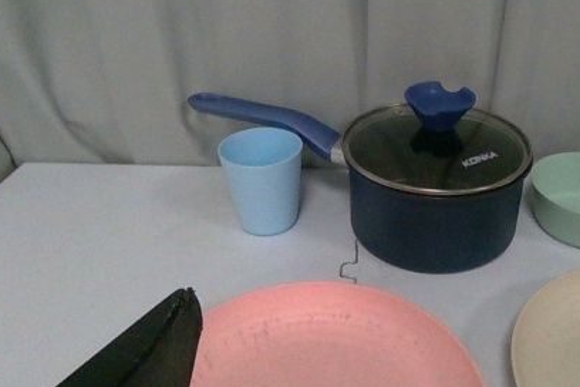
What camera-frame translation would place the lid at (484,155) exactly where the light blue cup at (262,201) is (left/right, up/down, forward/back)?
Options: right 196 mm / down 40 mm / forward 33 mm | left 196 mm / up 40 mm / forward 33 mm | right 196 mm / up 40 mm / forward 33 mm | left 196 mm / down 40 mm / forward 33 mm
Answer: left 196 mm / down 40 mm / forward 33 mm
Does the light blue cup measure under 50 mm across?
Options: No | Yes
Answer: No
